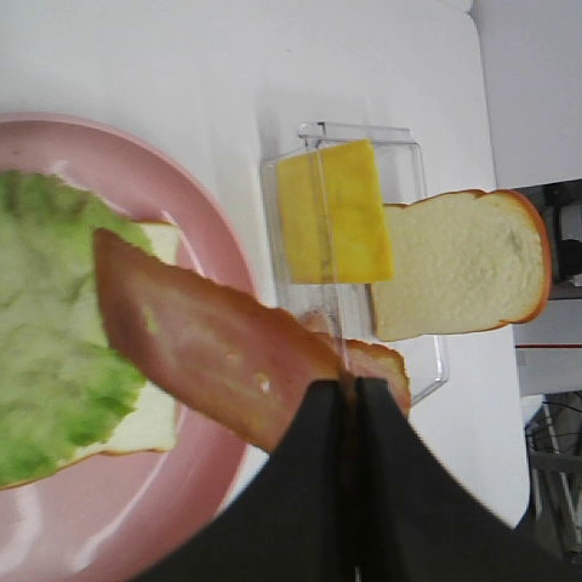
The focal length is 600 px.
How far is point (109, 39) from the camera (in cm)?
30.1
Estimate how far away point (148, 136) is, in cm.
31.5
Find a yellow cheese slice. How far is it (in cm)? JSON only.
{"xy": [334, 223], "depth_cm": 34.9}
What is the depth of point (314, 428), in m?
0.095
